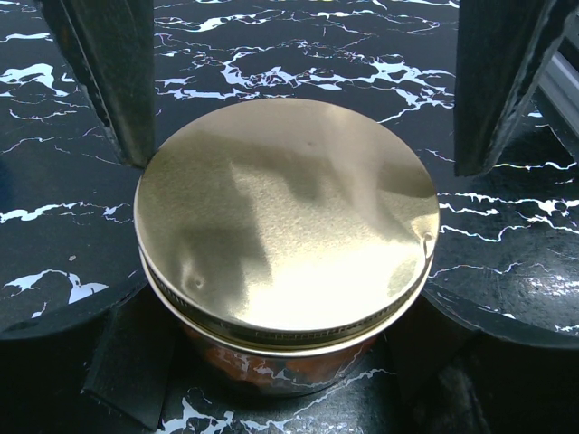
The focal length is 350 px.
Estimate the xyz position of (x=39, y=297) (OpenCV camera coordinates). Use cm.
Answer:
(-10.4, 3.2, 14.4)

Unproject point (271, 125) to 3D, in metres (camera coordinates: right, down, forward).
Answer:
(-0.006, -0.030, 0.110)

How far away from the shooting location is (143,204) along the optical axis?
8.7 cm

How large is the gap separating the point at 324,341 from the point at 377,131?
66mm

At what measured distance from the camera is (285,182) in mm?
95

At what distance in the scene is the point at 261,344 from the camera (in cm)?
7.8

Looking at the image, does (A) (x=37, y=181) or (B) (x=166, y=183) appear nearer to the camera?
(B) (x=166, y=183)

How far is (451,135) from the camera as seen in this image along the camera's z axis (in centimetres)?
21.7

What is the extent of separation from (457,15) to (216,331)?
36.6 centimetres

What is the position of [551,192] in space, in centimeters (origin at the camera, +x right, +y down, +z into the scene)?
(14.3, -1.5, 19.1)

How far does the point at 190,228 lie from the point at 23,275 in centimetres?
11.4

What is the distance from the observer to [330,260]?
81mm

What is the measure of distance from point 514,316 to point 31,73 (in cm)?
32.0

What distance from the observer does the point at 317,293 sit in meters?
0.076

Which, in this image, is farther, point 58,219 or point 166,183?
point 58,219

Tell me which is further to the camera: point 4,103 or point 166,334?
point 4,103

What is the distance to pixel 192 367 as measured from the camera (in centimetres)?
12.9

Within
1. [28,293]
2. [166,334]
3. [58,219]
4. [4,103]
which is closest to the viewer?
[166,334]

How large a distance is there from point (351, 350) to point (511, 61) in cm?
7.4

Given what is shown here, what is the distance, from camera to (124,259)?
0.510 feet

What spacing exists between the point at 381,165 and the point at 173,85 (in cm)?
18.8

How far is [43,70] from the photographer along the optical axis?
242mm

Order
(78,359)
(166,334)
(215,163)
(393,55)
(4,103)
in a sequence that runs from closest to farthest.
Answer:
(78,359) → (215,163) → (166,334) → (4,103) → (393,55)
